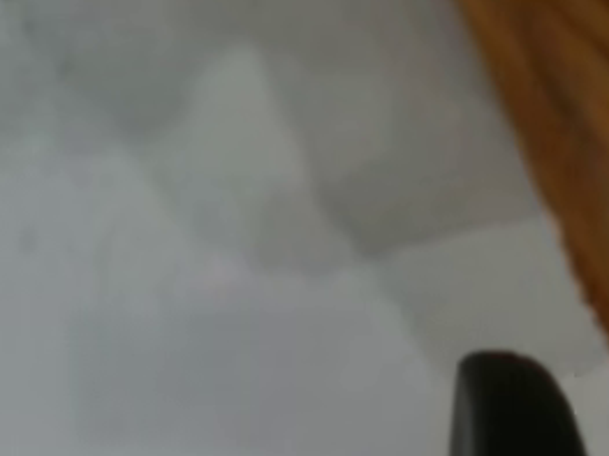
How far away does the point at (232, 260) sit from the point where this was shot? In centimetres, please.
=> Looking through the camera, the point at (232, 260) is about 25.1 centimetres away.
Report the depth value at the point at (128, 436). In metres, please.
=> The point at (128, 436) is at a depth of 0.254 metres.
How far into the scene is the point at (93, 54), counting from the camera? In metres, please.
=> The point at (93, 54) appears at a camera distance of 0.224 metres.
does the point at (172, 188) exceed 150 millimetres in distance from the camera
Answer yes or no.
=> yes
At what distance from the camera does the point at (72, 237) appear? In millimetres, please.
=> The point at (72, 237) is at a depth of 234 millimetres.
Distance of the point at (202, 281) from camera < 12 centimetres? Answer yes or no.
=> no
